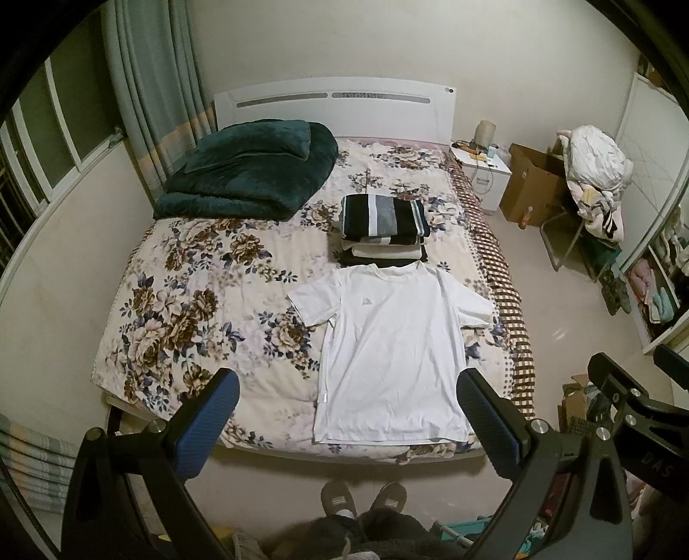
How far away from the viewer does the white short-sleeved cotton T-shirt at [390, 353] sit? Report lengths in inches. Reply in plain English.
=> Seen from the camera, the white short-sleeved cotton T-shirt at [390, 353] lies at a depth of 29.3 inches.
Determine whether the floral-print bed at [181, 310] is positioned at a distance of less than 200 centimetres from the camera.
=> Yes
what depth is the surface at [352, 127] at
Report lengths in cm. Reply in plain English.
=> The z-distance from the camera to the surface at [352, 127] is 163.4 centimetres.
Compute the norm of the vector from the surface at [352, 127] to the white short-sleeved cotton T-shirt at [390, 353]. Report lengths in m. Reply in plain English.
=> The distance from the surface at [352, 127] to the white short-sleeved cotton T-shirt at [390, 353] is 1.625 metres.
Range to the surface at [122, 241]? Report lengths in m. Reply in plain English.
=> The depth of the surface at [122, 241] is 1.155 metres.
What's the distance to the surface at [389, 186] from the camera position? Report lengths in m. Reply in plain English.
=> Seen from the camera, the surface at [389, 186] lies at a depth of 1.259 metres.
